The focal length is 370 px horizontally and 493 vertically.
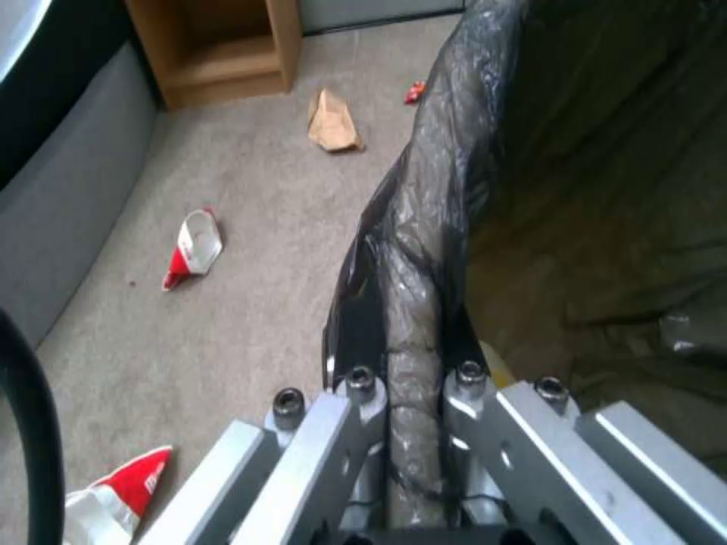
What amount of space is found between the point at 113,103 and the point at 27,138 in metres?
0.215

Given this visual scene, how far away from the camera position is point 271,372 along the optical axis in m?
0.619

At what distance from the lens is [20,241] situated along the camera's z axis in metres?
0.673

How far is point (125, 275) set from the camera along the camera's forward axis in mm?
787

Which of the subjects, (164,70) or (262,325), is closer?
(262,325)

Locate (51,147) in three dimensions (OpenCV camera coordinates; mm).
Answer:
(-620, -200, 738)

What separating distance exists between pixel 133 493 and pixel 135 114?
29.99 inches

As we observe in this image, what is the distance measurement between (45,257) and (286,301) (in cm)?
48.0

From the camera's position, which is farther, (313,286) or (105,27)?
(105,27)

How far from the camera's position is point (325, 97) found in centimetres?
95.6

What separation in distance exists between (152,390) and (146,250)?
11.53 inches

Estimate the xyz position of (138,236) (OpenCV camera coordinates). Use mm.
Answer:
(-509, -75, 846)

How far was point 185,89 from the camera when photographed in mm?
1131

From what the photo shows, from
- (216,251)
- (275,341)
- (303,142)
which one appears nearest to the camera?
(275,341)

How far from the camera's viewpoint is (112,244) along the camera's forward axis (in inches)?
33.28

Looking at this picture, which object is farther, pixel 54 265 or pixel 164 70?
pixel 164 70

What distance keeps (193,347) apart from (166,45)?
0.797m

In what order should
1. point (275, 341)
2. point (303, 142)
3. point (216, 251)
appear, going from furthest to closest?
1. point (303, 142)
2. point (216, 251)
3. point (275, 341)

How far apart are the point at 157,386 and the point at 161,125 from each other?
716 millimetres

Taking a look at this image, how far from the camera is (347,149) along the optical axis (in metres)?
0.925

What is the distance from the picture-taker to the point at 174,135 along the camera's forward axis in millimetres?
1063

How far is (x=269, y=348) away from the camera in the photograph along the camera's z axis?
2.117 ft

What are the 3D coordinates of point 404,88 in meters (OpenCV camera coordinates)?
(0.122, -0.405, 1.046)
